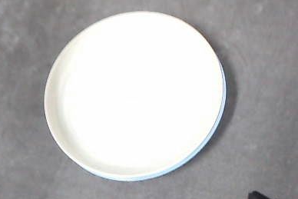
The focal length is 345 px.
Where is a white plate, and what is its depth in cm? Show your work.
Location: (136, 94)
Edge pixels: (56, 142), (213, 50)
Size in pixels = √((213 - 56)² + (142 - 50)²) = 182 px
Real size ≈ 20.4 cm
Depth = focal length · real size / size in pixels = 345 · 20.4 / 182 = 38.7 cm
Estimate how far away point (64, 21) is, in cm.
49.8
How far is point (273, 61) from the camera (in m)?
0.385
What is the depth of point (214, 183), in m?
0.353
